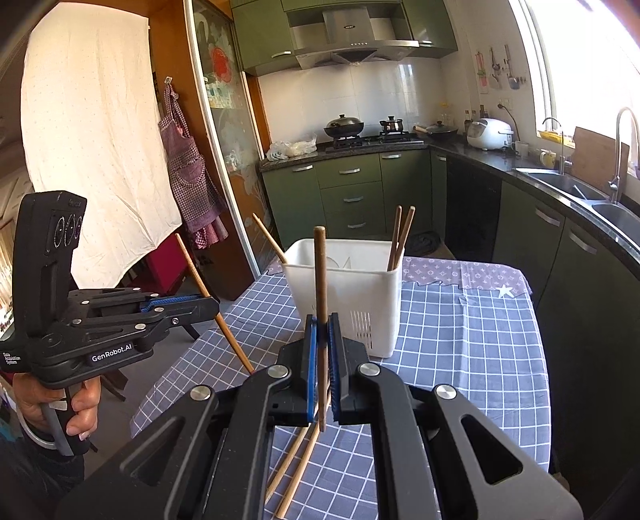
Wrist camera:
Give the depth of the surface at (498,106) relative to the camera. Use meters. Number only.

1.11

How far away from the viewer does the surface at (263,187) sit? Use meters. Number only.

1.83

Find how much deeper the surface at (417,215) is than the surface at (249,217) in this image. Use meters. Number only.

0.35

Find the difference in distance from the camera, the surface at (416,95) versus the surface at (156,121). Use meters. Number only.

0.77

I want to know how far the surface at (249,217) is from the surface at (498,106). Use meters. Number only.

1.94

Tell me how far into the scene the surface at (310,198) sits, measured from the camera. Use meters. Number only.

1.81

For the log: distance between the surface at (263,187) and the surface at (417,215)? Use meters. Number only.

1.24

